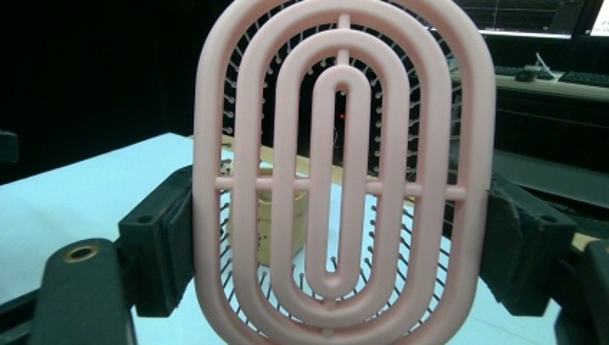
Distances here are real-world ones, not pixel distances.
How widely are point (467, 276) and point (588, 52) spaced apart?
5.589ft

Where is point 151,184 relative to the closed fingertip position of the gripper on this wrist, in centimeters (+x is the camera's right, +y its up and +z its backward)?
(-22.6, -1.1, -33.2)

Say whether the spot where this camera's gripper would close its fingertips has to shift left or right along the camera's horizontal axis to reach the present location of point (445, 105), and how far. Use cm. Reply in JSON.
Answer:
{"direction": "right", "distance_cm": 2.2}

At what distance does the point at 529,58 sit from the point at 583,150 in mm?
453

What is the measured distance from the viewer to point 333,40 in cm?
7.3

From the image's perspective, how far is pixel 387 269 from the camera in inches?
2.84

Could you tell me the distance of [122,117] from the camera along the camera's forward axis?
1.252 m

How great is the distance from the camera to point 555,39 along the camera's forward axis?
4.186 feet

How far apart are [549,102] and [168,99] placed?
1.414m

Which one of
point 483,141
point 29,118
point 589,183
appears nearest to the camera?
point 483,141

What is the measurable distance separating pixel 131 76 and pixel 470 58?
142.5 cm

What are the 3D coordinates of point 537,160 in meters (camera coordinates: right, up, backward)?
(1.068, 0.055, -1.415)

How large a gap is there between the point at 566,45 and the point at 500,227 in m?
1.679

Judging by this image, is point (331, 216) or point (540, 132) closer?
point (331, 216)

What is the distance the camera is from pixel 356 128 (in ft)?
0.230

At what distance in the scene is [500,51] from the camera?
138.3cm

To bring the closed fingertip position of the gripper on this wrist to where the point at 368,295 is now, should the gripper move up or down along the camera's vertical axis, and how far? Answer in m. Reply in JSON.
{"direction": "down", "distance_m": 0.022}

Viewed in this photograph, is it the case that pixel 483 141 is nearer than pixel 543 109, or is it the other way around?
pixel 483 141

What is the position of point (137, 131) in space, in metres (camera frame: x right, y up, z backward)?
(-0.706, 0.173, -1.316)

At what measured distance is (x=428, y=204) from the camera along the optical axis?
0.230 ft

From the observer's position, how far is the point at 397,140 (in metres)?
0.069

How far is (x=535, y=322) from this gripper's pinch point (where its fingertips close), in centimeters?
26.7

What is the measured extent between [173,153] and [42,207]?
0.665 feet

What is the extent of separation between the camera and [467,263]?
0.233 ft

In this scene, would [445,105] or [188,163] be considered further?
[188,163]

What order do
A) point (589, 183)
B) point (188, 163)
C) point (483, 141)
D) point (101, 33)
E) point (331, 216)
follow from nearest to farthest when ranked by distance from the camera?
point (483, 141), point (331, 216), point (188, 163), point (101, 33), point (589, 183)

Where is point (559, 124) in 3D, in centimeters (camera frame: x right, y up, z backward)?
(109.5, 20.5, -132.7)
